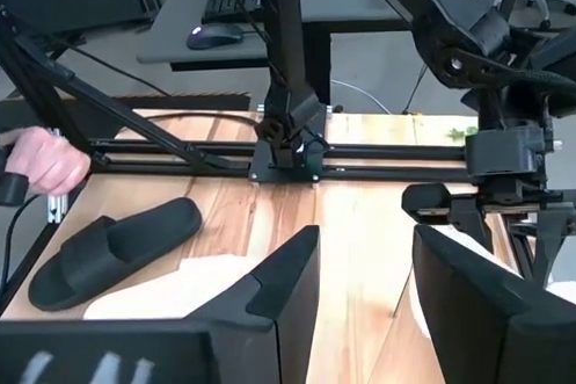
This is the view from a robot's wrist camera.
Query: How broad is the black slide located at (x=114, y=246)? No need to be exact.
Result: I'd say 9 centimeters.
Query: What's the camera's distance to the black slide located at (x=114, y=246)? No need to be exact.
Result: It's roughly 53 centimeters from the lens.
